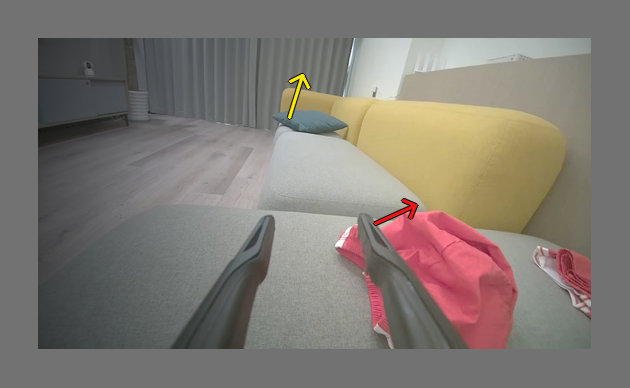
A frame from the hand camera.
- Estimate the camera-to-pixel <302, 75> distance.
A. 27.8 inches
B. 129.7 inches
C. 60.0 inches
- B
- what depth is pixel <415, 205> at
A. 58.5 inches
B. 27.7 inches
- B
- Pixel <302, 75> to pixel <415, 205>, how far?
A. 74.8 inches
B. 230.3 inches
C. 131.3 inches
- C
